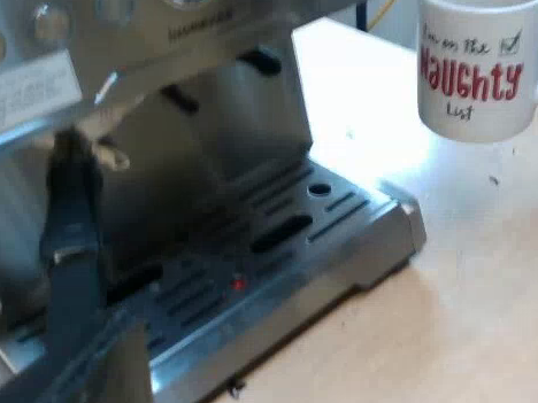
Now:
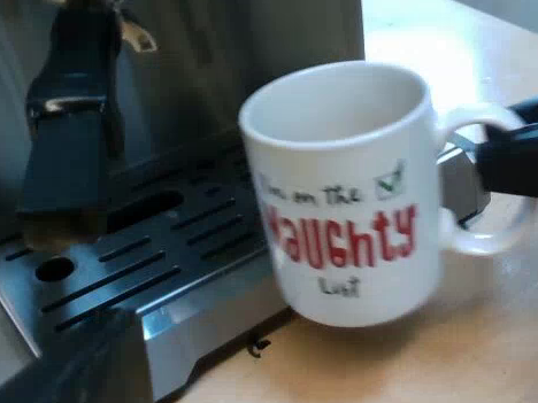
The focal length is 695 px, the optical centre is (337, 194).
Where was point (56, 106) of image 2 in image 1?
[63, 258]
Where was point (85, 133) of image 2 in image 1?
[85, 277]
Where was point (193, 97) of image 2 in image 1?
[163, 181]
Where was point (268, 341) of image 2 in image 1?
[244, 383]
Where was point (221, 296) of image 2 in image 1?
[200, 356]
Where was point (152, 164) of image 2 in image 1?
[133, 242]
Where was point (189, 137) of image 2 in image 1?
[162, 214]
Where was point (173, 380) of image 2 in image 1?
out of view
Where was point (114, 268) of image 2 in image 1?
hidden
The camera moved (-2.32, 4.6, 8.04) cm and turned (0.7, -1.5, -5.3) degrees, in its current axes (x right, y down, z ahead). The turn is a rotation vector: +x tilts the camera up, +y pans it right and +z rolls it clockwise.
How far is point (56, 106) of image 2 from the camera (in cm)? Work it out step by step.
Same point in image 1: (63, 258)
Lens distortion: small
Without the rotation = (63, 258) rotated by (-0.7, 1.5, 5.3) degrees = (78, 241)
Disparity in y = 241 - 106 = 135 px
Pixels from centre = 241 - 194 = 47 px
Depth = (focal length × move down - pixels from centre × move ahead) / disparity = (695 × 4.6 - 47 × 8.04) / 135 = (3197 - 377.88) / 135 = 2819.12 / 135 = 20.9 cm
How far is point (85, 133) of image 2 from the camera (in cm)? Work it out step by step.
Same point in image 1: (85, 277)
Lens distortion: small
Without the rotation = (85, 277) rotated by (-0.7, 1.5, 5.3) degrees = (98, 262)
Disparity in y = 262 - 133 = 129 px
Pixels from centre = 262 - 194 = 68 px
Depth = (focal length × move down - pixels from centre × move ahead) / disparity = (695 × 4.6 - 68 × 8.04) / 129 = (3197 - 546.72) / 129 = 2650.28 / 129 = 20.5 cm
